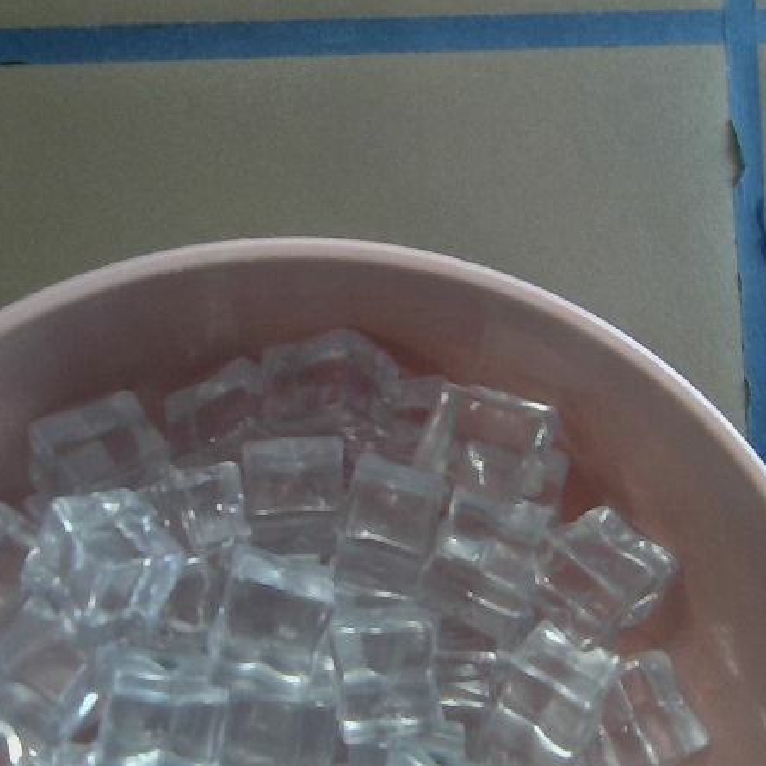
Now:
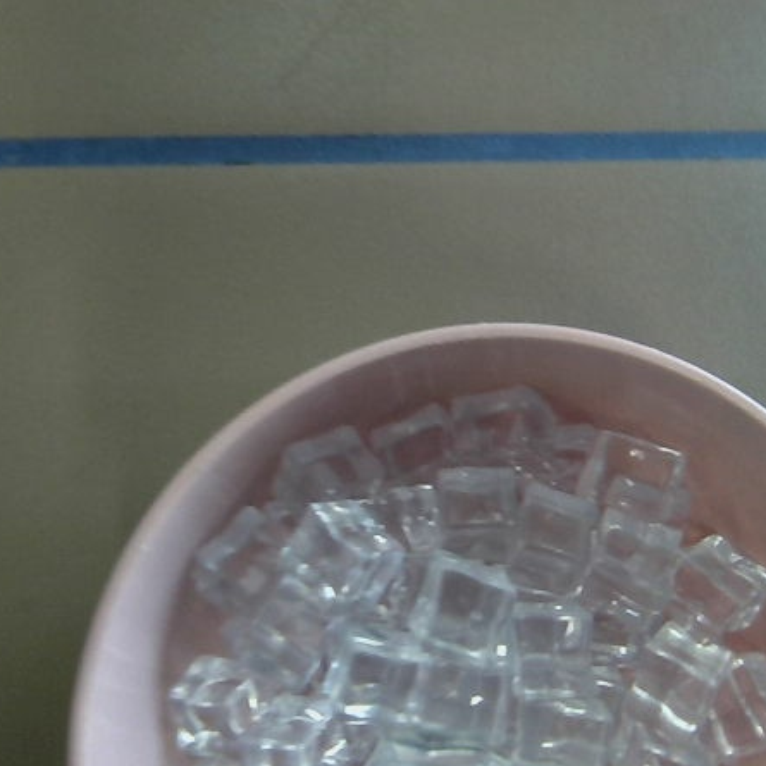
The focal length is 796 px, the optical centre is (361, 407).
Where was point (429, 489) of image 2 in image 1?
[233, 469]
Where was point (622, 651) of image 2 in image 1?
[490, 657]
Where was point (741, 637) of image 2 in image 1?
[636, 631]
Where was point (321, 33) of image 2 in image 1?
out of view
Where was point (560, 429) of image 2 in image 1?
[402, 383]
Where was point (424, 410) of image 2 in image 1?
[229, 367]
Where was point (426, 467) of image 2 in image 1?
[230, 440]
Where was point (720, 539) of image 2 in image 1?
[607, 512]
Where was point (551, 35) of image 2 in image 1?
out of view
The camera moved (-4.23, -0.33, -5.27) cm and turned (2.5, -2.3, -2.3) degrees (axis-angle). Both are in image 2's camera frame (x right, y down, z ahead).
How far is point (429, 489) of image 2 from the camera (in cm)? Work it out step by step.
Match in image 1: (233, 469)
Lens distortion: small
With the camera's turn undone = (233, 469) rotated by (-2.5, 2.3, 2.3) degrees = (262, 499)
Parallax in x = 262 - 429 = -167 px
Pixels from centre = 262 - 361 = -99 px
Depth = (focal length * move right - pixels from centre * move ahead) / parallax = (796 * (-4.23) - (-99) * (-5.27)) / (-167) = (-3367.08 - 521.73) / (-167) = -3888.81 / (-167) = 23.3 cm
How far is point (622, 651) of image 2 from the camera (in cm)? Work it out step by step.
Match in image 1: (490, 657)
Lens distortion: small
With the camera's turn undone = (490, 657) rotated by (-2.5, 2.3, 2.3) degrees = (514, 703)
Parallax in x = 514 - 622 = -108 px
Pixels from centre = 514 - 361 = 153 px
Depth = (focal length * move right - pixels from centre * move ahead) / parallax = (796 * (-4.23) - 153 * (-5.27)) / (-108) = (-3367.08 - (-806.31)) / (-108) = -2560.77 / (-108) = 23.7 cm
